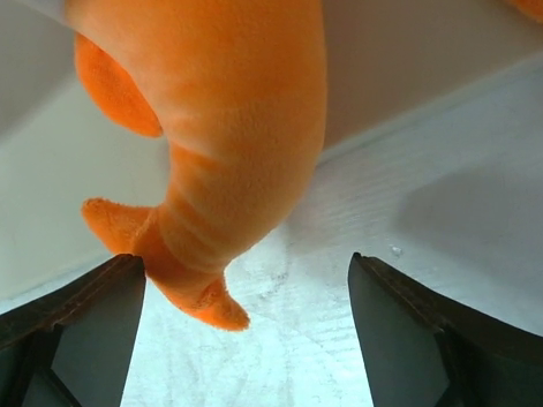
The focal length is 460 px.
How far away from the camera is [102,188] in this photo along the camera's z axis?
8.19 inches

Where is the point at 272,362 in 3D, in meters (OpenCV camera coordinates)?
(0.000, 0.072, 0.205)

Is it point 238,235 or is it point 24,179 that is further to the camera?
point 24,179

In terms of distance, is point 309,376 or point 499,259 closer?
point 499,259

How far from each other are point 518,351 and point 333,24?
104mm

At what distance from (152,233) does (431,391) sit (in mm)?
93

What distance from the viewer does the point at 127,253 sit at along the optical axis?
0.150 m

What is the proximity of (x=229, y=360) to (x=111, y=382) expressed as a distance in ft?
0.359

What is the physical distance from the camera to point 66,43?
0.669 ft

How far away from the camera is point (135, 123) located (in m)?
0.168

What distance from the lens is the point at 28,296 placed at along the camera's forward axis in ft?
0.961

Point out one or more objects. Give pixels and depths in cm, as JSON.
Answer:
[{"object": "orange shark", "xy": [215, 98], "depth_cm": 11.3}]

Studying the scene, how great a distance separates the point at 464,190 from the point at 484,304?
3.9cm

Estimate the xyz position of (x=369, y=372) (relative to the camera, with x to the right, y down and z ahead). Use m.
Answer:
(0.028, 0.048, 0.131)

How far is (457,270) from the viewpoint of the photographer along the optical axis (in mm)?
159

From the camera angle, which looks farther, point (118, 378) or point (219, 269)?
point (219, 269)

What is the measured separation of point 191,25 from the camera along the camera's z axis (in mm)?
106

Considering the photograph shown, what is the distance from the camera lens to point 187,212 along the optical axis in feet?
0.443
